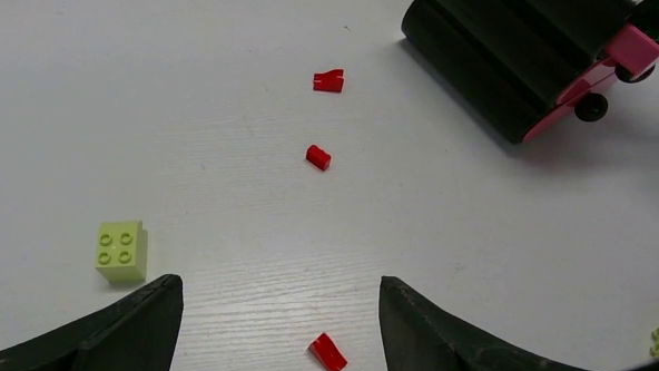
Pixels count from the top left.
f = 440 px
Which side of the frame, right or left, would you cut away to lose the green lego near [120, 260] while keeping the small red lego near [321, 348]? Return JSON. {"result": "left"}
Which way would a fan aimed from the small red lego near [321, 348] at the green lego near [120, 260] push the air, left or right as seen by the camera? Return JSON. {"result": "left"}
